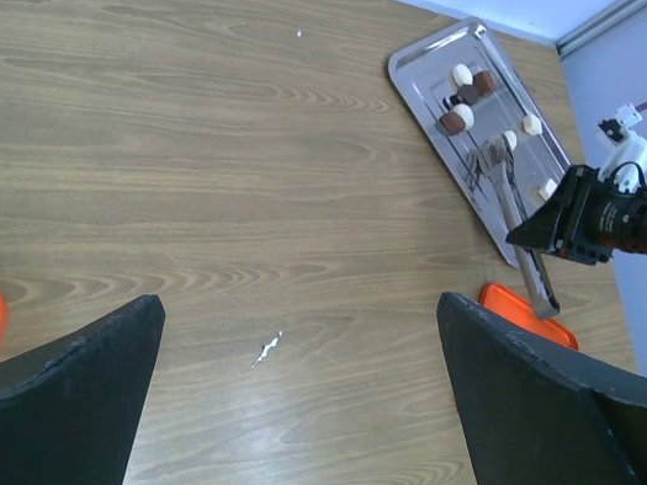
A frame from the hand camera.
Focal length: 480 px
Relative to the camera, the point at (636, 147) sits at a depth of 51.3 cm.
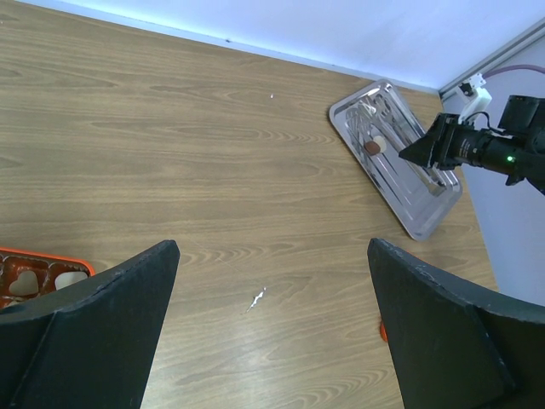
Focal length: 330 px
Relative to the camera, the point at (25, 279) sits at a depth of 38.4 cm.
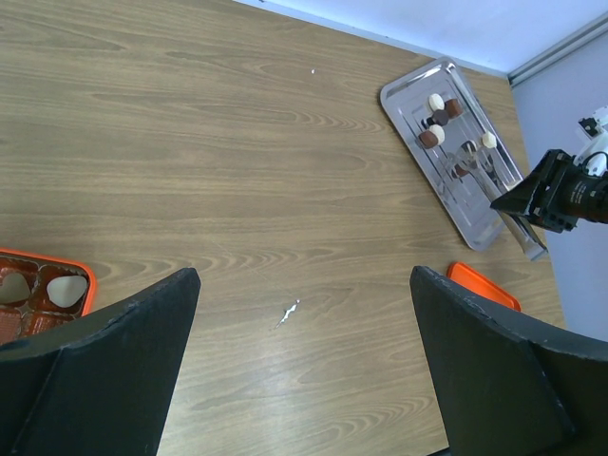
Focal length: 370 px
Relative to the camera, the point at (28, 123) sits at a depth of 40.6 cm.
